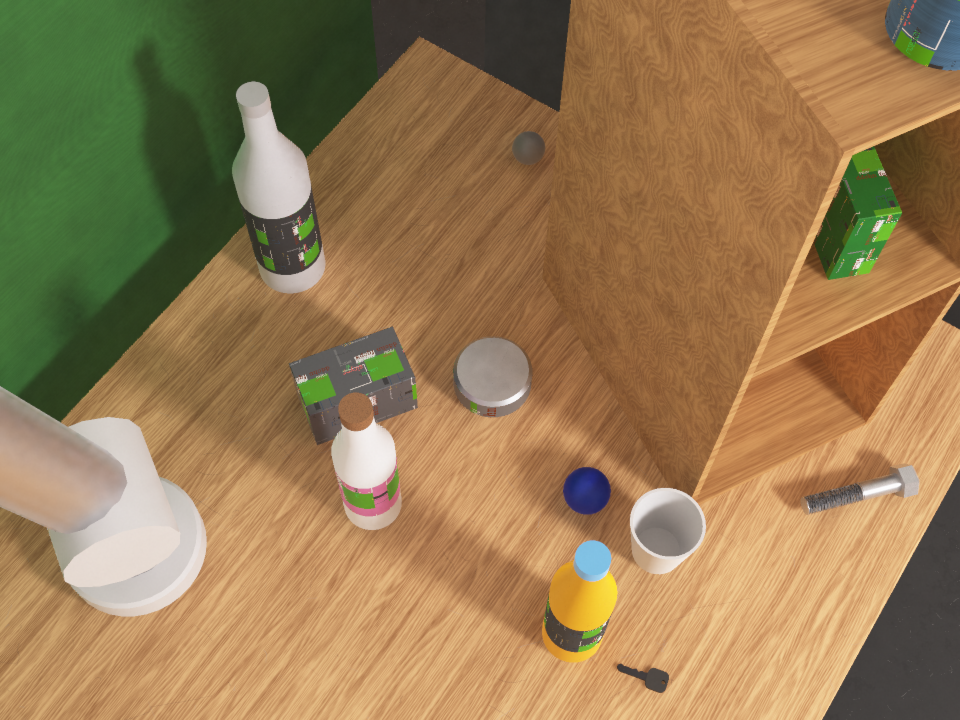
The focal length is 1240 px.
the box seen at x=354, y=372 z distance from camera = 1.28 meters
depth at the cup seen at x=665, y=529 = 1.28 meters
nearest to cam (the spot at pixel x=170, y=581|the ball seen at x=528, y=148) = the spot at pixel x=170, y=581
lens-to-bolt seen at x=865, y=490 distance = 1.28 meters
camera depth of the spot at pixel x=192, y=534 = 1.24 meters
